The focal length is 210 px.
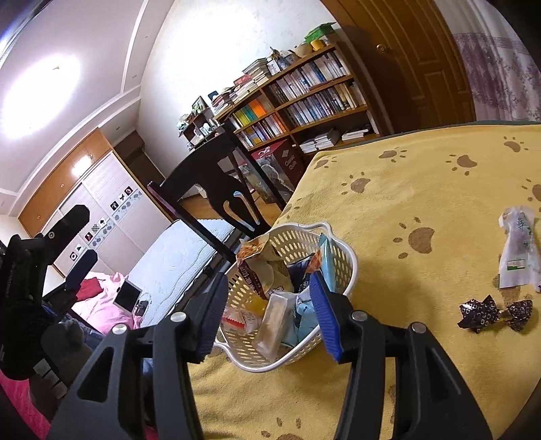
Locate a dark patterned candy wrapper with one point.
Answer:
[493, 313]

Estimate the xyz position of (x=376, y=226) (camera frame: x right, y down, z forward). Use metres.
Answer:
(0.158, 0.006, 0.279)

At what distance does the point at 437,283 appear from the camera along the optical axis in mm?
168

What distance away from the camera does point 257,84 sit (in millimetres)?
1550

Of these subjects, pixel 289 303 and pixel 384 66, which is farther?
pixel 384 66

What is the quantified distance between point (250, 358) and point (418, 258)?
22.5 cm

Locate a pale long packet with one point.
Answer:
(517, 250)

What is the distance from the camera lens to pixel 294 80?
141.6cm

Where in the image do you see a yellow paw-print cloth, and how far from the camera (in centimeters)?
(423, 189), 26.4 centimeters

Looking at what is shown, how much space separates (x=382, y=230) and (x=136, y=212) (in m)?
4.06

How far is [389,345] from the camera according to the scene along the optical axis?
59 mm

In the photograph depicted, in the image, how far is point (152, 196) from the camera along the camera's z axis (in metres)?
3.55

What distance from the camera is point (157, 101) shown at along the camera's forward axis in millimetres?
2929

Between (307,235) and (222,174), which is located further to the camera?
(222,174)

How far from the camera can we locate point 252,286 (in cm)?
24.9

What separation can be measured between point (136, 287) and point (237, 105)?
191.3cm

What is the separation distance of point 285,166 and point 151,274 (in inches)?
63.07

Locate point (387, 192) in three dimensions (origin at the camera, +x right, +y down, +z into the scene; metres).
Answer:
(0.199, -0.052, 0.308)

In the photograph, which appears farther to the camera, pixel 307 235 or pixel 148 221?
pixel 148 221

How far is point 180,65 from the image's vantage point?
2.05 meters
